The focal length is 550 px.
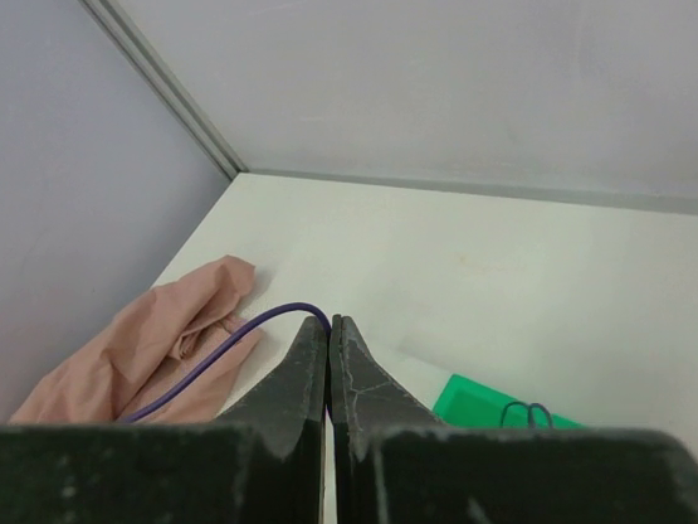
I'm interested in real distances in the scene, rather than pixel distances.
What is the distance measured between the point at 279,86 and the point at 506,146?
28.6 cm

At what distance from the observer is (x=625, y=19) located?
400mm

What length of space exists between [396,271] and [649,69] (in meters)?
0.291

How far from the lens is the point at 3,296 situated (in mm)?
673

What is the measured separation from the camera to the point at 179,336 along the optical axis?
623mm

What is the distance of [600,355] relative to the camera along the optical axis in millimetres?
435

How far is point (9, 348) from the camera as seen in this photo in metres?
0.688

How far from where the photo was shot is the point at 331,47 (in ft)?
1.873

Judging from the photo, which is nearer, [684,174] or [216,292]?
[684,174]

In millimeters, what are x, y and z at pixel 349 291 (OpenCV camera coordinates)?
(-1, 33, 600)

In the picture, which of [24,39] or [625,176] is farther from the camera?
[24,39]

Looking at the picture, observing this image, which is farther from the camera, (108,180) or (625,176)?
(108,180)

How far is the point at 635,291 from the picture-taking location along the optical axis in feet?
1.489

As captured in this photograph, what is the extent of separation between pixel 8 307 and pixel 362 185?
18.97 inches

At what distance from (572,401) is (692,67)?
0.264 meters

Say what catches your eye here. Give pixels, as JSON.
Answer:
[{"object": "cable", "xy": [219, 352]}]

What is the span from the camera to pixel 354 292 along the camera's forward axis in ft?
1.949

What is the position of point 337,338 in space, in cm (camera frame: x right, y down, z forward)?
(-0.3, 1.7, 12.3)
